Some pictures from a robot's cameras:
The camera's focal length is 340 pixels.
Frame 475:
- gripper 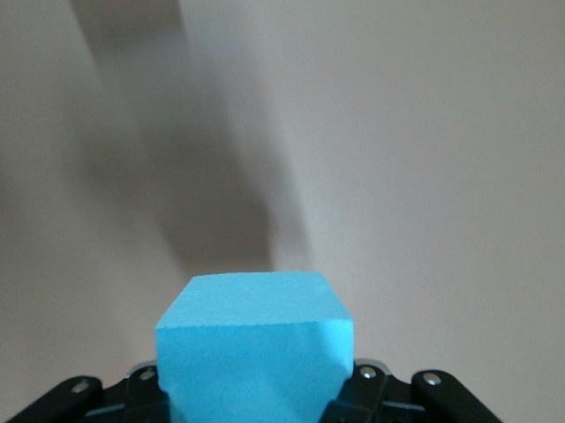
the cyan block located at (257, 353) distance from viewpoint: 98 mm
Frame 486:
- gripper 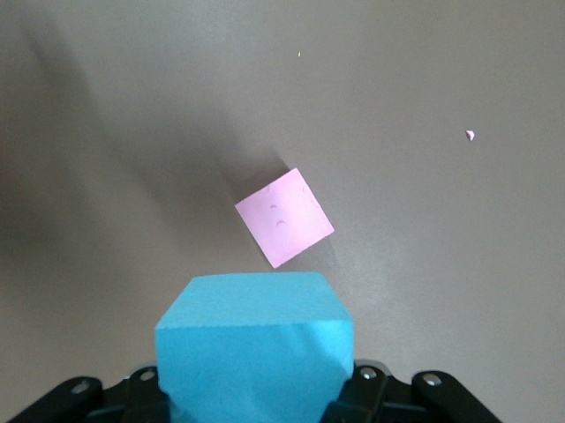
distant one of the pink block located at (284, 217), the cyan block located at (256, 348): the pink block
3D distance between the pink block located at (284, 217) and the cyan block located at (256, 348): 187 mm
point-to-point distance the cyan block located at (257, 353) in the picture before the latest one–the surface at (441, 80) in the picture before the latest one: 237 mm
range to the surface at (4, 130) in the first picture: 217 mm
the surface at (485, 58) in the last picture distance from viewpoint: 334 mm
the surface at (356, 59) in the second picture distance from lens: 330 mm
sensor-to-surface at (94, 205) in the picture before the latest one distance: 229 mm
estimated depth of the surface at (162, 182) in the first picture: 233 mm
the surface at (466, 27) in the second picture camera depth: 331 mm
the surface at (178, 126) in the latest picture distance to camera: 328 mm
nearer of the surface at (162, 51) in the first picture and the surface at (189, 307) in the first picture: the surface at (189, 307) in the first picture
